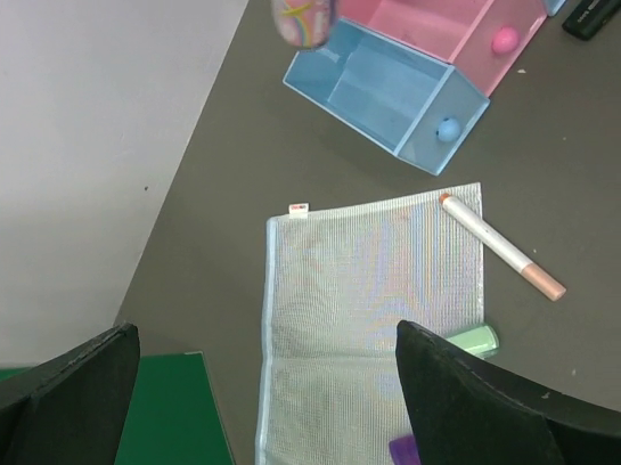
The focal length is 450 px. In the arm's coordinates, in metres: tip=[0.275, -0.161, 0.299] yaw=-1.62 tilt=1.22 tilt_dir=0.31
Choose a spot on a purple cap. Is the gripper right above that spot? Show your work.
Purple cap: pixel (405, 450)
Spot straight below the gripper: (518, 350)
Gap right in the picture ≈ -0.093 m
Gap up in the picture ≈ -0.082 m
Picture right, in the arm's axes = (cos(yaw), sin(yaw)) = (cos(-1.62), sin(-1.62)) = (-0.049, -0.999)
Picture up, in the arm's axes = (-sin(yaw), cos(yaw)) = (0.999, -0.049)
Move = gap right × picture right + gap up × picture up = -0.093 × (-0.049, -0.999) + (-0.082) × (0.999, -0.049) = (-0.077, 0.097) m
Target = tip + move = (0.275, -0.161) + (-0.077, 0.097) = (0.198, -0.064) m
Length of the move = √((-0.077)² + 0.097²) = 0.124 m
Lined up (within 0.02 m)? 0.124 ≥ 0.02, so no
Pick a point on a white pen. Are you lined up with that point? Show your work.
White pen: pixel (521, 262)
Spot straight below the gripper: (518, 350)
Gap right in the picture ≈ 0.012 m
Gap up in the picture ≈ 0.067 m
Picture right, in the arm's axes = (cos(yaw), sin(yaw)) = (cos(-1.62), sin(-1.62)) = (-0.049, -0.999)
Picture up, in the arm's axes = (-sin(yaw), cos(yaw)) = (0.999, -0.049)
Move = gap right × picture right + gap up × picture up = 0.012 × (-0.049, -0.999) + 0.067 × (0.999, -0.049) = (0.066, -0.015) m
Target = tip + move = (0.275, -0.161) + (0.066, -0.015) = (0.341, -0.176) m
Length of the move = √(0.066² + (-0.015)²) = 0.068 m
Lined up (within 0.02 m)? 0.068 ≥ 0.02, so no
